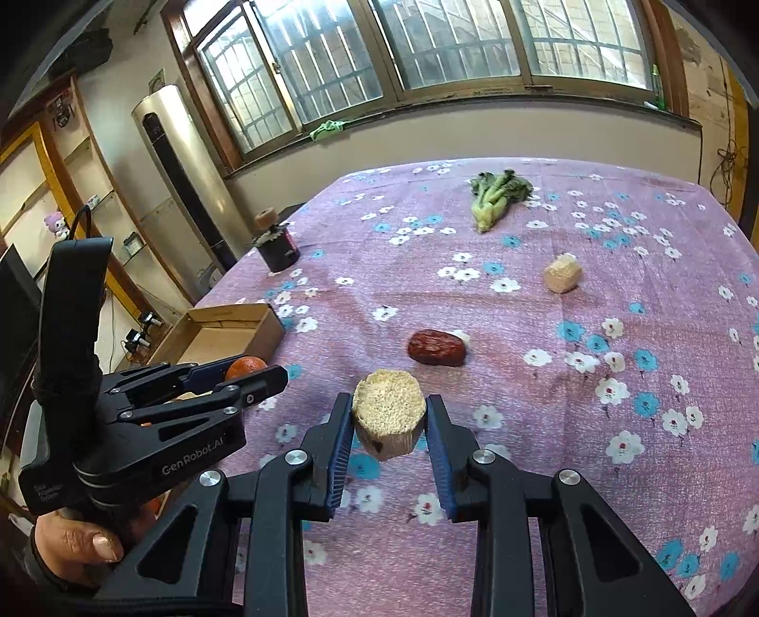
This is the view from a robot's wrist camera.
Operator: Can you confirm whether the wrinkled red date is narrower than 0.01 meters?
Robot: No.
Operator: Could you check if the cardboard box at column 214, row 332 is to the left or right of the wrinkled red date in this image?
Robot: Left.
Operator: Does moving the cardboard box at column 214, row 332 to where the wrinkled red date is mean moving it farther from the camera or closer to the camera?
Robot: Closer.
